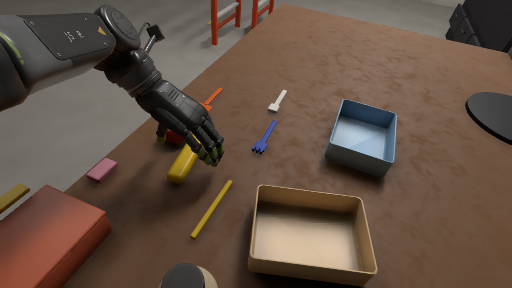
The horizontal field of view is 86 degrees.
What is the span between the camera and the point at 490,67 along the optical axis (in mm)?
1002

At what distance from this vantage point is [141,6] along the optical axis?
141.58 inches

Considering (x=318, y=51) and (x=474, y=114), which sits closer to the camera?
(x=474, y=114)

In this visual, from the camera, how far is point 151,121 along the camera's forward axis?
0.637 m

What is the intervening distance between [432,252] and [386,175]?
6.52 inches

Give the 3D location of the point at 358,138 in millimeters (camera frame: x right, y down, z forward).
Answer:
(243, -13, 652)

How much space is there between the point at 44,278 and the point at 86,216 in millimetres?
87

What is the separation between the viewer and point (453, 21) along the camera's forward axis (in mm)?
3461

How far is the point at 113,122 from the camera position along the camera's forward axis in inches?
77.55

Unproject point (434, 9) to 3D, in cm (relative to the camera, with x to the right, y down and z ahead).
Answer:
(298.4, -224.9, 460.3)

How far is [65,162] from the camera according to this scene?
1.679 metres

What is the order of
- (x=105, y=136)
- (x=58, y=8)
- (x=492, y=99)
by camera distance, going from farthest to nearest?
1. (x=58, y=8)
2. (x=105, y=136)
3. (x=492, y=99)

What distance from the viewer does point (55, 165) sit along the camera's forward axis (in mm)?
1657

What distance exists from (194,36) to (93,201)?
294.8 cm

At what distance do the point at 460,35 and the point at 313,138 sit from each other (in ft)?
11.264

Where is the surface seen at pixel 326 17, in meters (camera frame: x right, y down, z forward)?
(0.315, -0.566, 1.232)

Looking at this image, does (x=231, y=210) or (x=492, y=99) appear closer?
(x=231, y=210)

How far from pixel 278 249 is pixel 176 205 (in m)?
0.191

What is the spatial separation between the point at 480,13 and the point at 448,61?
8.770 ft

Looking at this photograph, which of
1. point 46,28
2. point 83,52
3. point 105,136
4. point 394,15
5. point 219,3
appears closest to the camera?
point 46,28

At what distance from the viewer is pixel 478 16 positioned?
287.9 centimetres

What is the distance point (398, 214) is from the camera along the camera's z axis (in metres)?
0.511

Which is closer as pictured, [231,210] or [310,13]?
[231,210]
